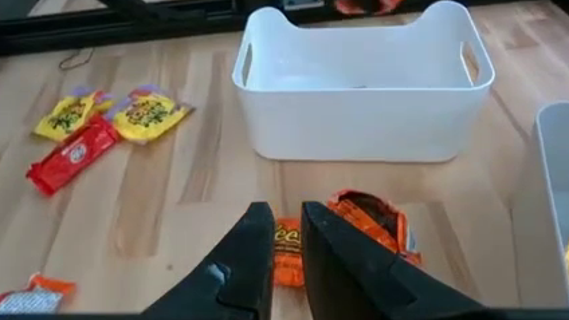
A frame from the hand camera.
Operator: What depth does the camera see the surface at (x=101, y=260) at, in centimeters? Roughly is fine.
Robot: 32 cm.
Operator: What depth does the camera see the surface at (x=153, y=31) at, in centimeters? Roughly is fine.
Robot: 55 cm.
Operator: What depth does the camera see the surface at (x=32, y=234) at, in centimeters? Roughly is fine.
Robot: 34 cm.
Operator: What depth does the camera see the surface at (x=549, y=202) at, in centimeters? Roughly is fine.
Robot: 24 cm.
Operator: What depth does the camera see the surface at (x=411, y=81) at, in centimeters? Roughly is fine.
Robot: 45 cm.
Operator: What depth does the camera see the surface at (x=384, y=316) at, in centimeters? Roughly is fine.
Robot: 6 cm.
